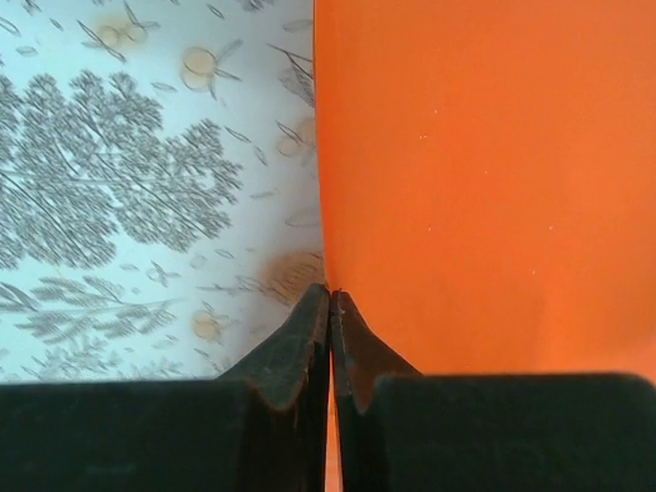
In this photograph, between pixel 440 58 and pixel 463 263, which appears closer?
pixel 440 58

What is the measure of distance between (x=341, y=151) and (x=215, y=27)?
0.062 m

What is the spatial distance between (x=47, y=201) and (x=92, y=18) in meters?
0.074

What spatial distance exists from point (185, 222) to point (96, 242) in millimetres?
39

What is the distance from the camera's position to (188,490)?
30 mm

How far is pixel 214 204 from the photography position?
20.0 cm

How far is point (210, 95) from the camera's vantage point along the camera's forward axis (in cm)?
17.8

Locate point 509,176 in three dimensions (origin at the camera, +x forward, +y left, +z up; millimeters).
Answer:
(203, -75, 29)

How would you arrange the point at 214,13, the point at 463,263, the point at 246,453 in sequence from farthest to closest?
the point at 463,263 > the point at 214,13 > the point at 246,453

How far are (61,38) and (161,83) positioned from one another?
0.115 feet

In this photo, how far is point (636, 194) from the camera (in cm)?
21.6

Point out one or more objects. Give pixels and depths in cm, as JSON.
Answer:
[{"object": "paper", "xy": [506, 146], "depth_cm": 19.5}]

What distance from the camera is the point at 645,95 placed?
192 millimetres

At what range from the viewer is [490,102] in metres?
0.185

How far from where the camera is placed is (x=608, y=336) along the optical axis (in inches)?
10.02

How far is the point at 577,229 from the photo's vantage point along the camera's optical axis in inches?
8.71

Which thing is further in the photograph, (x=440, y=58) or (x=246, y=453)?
(x=440, y=58)

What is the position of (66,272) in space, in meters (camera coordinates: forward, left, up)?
(0.210, 0.112, -0.011)
